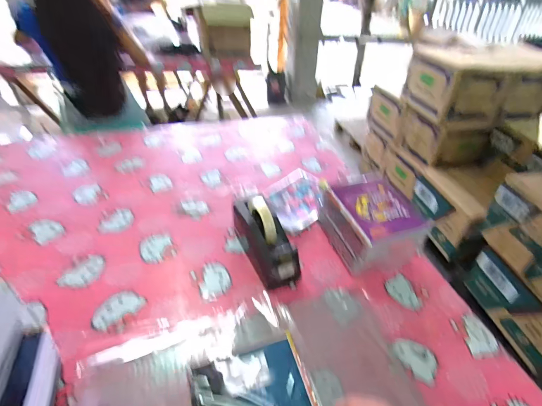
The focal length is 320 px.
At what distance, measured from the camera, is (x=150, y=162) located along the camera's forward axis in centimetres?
102.6

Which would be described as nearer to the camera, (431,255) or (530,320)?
(530,320)

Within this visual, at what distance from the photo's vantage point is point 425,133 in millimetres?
1776

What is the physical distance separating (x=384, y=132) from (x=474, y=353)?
5.900 feet

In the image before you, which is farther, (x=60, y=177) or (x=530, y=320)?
(x=530, y=320)

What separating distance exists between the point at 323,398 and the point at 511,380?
0.322 m

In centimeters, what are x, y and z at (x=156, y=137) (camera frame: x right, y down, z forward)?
(-38.9, -22.6, 114.8)

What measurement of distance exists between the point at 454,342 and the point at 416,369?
0.104 m

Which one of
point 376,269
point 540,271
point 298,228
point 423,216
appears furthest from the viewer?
point 423,216

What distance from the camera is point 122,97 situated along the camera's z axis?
177.1cm

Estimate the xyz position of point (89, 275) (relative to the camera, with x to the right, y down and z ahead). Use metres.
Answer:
(-0.356, 0.145, 0.674)

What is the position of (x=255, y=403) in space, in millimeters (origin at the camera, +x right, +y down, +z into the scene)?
(-18, 270, 433)

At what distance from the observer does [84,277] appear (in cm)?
66.8

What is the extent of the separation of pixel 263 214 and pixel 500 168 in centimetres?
164.1

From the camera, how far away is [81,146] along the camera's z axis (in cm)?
107.8

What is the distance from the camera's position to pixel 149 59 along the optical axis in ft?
5.919

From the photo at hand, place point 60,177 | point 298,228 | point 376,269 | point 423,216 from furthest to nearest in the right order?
point 423,216 > point 60,177 > point 298,228 > point 376,269

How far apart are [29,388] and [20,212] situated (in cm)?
56.0

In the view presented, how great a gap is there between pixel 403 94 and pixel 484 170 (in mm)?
665

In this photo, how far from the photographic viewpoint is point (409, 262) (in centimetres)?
68.9

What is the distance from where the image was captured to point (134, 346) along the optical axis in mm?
554

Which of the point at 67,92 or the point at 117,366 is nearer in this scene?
the point at 117,366

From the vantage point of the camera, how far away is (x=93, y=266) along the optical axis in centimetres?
69.5
